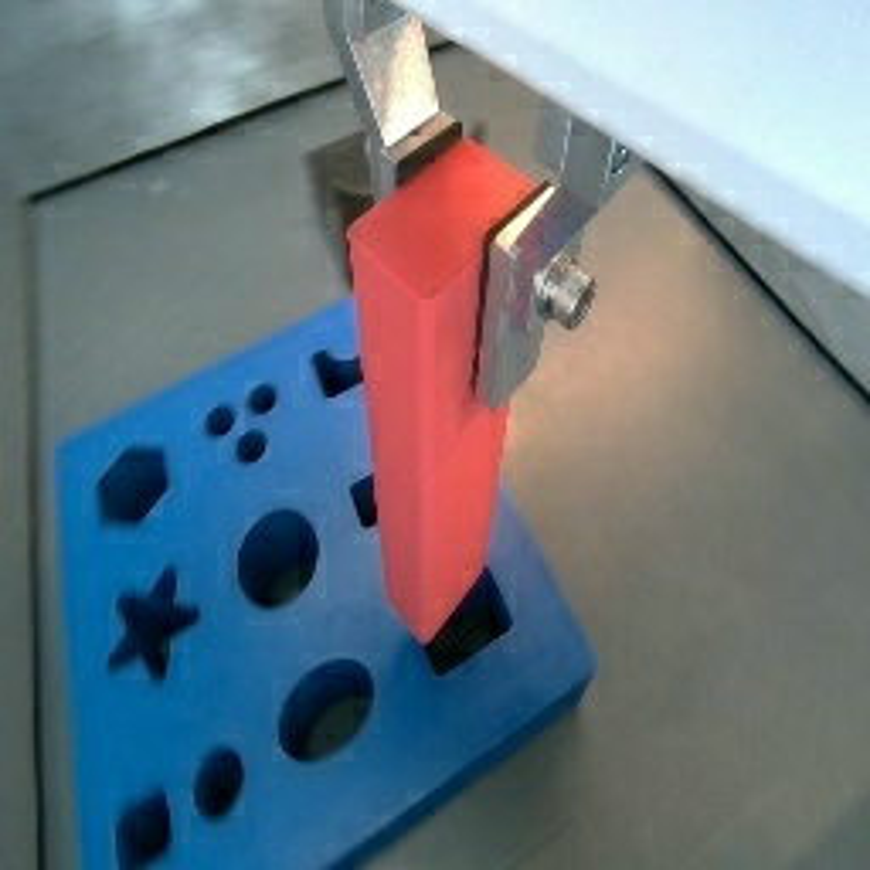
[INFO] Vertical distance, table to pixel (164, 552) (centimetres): 5.0
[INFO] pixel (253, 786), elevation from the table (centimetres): 5.0
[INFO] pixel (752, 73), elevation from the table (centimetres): 26.8
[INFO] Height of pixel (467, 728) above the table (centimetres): 5.0
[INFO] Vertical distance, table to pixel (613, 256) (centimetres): 0.0
